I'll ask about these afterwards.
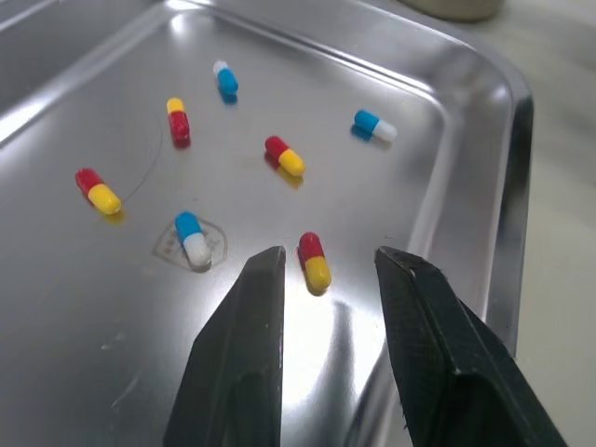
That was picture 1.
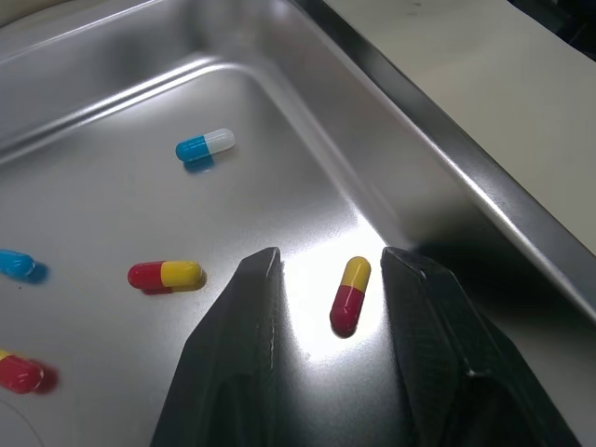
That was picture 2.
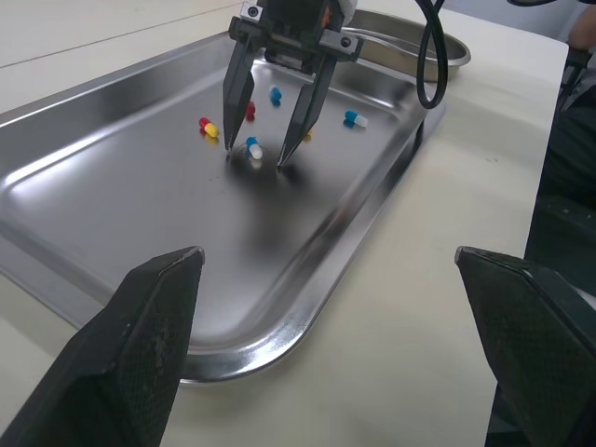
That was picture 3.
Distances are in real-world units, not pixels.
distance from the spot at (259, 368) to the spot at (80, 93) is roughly 21.1 cm
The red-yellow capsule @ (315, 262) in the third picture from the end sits 12.1 cm from the camera.
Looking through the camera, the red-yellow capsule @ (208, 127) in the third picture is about 25.3 cm away.
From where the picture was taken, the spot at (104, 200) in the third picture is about 20.2 cm away.
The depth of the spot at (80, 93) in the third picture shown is 23.0 cm.
